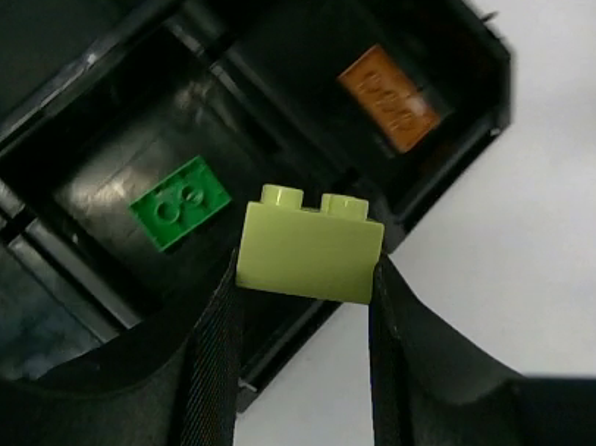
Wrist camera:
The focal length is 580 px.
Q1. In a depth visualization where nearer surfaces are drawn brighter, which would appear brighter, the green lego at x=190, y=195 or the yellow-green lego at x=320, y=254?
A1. The yellow-green lego

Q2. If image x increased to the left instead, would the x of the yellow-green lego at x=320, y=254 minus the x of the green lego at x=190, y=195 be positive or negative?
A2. Negative

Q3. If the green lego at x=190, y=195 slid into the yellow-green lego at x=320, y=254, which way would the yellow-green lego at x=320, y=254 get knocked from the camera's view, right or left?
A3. Right

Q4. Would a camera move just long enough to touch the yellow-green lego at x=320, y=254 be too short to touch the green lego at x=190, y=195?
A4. Yes

